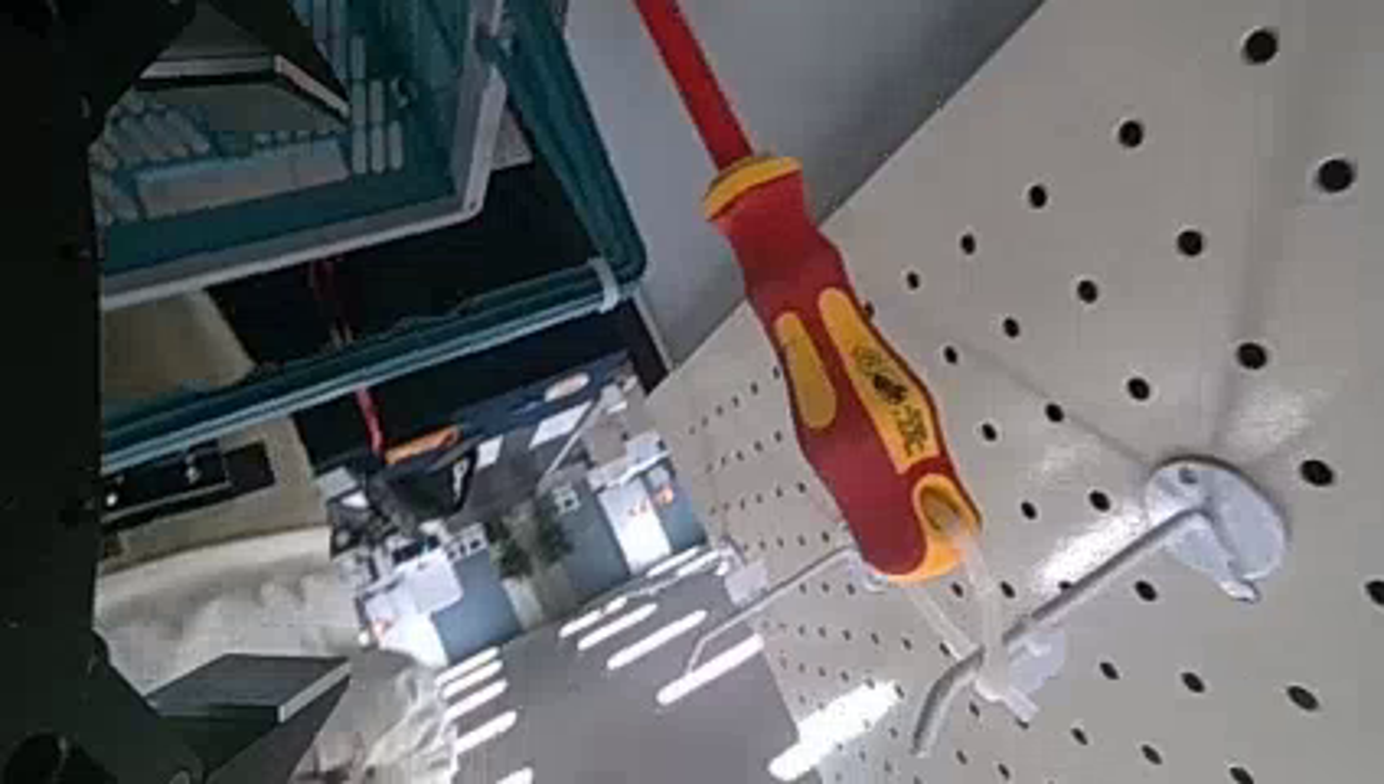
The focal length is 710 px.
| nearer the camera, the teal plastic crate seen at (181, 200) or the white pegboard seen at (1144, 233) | The white pegboard |
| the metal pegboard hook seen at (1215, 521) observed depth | 0.18 m |
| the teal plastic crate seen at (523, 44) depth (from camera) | 0.24 m |
